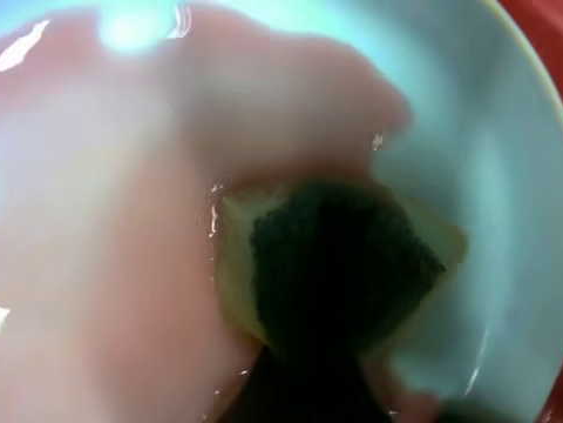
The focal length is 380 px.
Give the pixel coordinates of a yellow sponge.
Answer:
(331, 264)

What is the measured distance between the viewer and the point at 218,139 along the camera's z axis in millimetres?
88

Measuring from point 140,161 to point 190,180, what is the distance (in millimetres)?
12

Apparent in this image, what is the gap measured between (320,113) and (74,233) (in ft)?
0.211

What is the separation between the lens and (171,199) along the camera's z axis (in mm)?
92

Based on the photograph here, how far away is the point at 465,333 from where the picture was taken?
0.112 m

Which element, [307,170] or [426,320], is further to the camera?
[426,320]

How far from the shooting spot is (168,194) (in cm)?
9.1

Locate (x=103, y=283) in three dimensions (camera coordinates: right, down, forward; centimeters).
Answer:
(-4.3, 1.8, 9.6)

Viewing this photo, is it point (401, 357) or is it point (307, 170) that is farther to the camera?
point (401, 357)

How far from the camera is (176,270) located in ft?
0.315

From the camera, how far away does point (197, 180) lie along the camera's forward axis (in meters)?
0.090

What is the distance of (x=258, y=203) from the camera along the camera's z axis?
0.085 meters

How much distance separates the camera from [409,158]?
0.094 metres

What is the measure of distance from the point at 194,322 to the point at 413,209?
0.063 metres

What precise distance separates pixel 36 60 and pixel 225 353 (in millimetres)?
76

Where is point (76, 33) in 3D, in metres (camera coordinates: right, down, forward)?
(-0.040, -0.035, 0.077)
